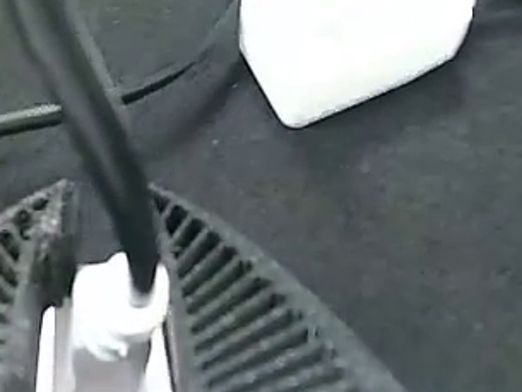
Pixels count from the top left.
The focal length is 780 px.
<question>Which of these two is further from the camera: the white plug at (x=103, y=365), the point at (x=509, y=7)?
1: the point at (x=509, y=7)
2: the white plug at (x=103, y=365)</question>
<answer>1</answer>
<question>Which is closer to the camera if you compare the point at (x=423, y=15) and the point at (x=187, y=291)?
1: the point at (x=423, y=15)
2: the point at (x=187, y=291)</question>
<answer>2</answer>
<question>I want to know how far the white plug at (x=103, y=365) is from the point at (x=512, y=154).
1: 8.6in
2: 16.8in
3: 32.6in
4: 4.4in</question>
<answer>4</answer>
<question>Is distance camera to the point at (x=288, y=61) smaller than 17in?
1: Yes
2: No</question>
<answer>1</answer>
<question>How far from the camera would you say the point at (x=252, y=94) is?
1: 3.4in
2: 35.6in
3: 7.4in
4: 16.3in</question>
<answer>3</answer>
<question>Camera distance of the point at (x=512, y=154)?
1: 7.4in
2: 15.4in
3: 31.9in</question>
<answer>1</answer>
